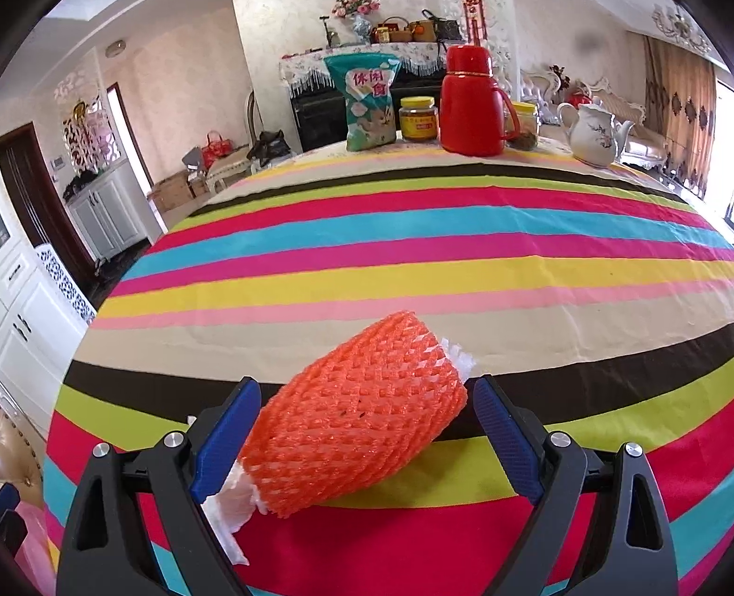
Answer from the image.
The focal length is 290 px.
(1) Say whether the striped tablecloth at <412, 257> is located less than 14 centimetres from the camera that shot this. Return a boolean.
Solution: False
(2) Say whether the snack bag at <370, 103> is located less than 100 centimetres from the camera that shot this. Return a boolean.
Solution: True
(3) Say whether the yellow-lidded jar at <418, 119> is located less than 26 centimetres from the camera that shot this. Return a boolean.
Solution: False
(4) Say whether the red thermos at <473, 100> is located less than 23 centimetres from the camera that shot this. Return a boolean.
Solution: False
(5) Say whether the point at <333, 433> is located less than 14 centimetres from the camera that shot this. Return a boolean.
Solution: True
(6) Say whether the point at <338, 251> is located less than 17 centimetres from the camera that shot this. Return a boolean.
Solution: False
